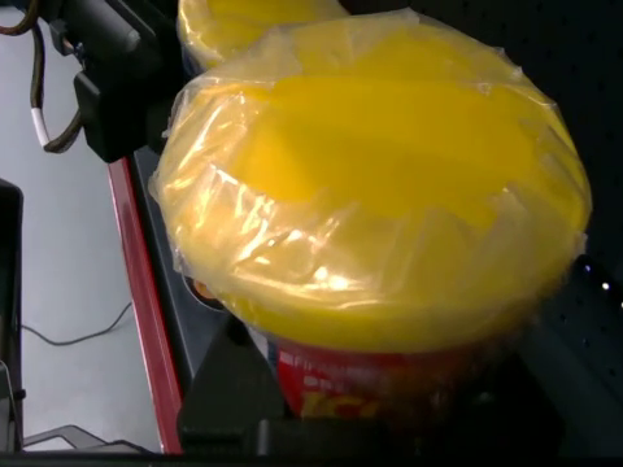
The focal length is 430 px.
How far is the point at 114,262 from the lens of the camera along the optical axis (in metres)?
1.362

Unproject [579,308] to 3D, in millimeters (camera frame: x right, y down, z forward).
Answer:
(207, 58, 327)

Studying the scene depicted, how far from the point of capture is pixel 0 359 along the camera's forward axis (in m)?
0.401

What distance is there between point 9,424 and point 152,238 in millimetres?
217

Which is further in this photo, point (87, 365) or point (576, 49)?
point (87, 365)

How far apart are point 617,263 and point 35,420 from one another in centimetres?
130.8

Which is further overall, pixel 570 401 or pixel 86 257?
pixel 86 257

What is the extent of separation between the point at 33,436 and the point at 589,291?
4.126 feet

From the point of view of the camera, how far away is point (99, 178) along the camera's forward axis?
1.572 meters

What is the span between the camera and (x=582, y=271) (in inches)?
12.90

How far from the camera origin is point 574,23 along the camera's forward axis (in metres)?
0.295

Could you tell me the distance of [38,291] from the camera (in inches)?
51.01

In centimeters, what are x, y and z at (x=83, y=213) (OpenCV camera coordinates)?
(-79.4, -6.9, 147.2)

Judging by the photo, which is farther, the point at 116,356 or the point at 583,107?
the point at 116,356

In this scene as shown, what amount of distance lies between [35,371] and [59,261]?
353mm

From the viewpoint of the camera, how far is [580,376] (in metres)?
0.320

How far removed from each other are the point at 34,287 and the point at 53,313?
125mm

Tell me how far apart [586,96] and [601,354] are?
189mm

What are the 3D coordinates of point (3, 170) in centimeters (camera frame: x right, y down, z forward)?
(-116.4, -23.8, 158.7)

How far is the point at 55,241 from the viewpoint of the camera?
1402 millimetres

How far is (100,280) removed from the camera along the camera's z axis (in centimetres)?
131.9
